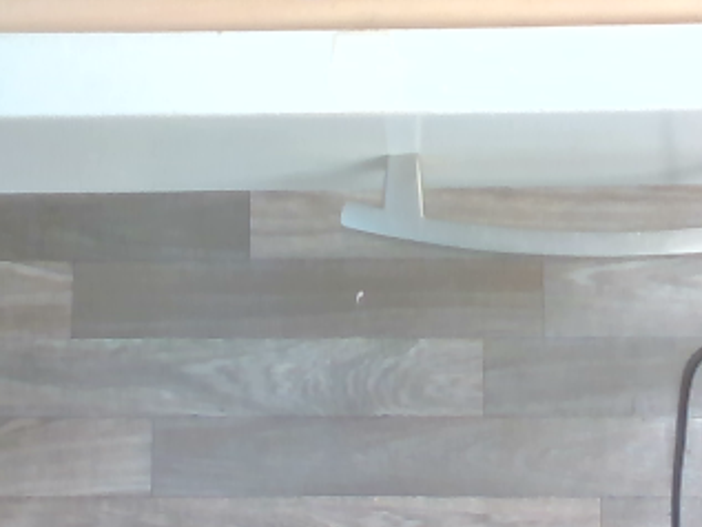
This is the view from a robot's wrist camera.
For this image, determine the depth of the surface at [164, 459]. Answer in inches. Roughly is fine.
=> It's about 44 in away.
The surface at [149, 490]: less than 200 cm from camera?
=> yes
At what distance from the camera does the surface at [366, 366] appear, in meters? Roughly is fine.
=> Close to 1.12 m.
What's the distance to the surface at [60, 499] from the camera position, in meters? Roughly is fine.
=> That's 1.13 m.
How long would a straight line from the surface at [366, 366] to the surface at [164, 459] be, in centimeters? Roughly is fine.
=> Estimated: 18 cm.
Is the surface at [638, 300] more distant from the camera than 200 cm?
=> no
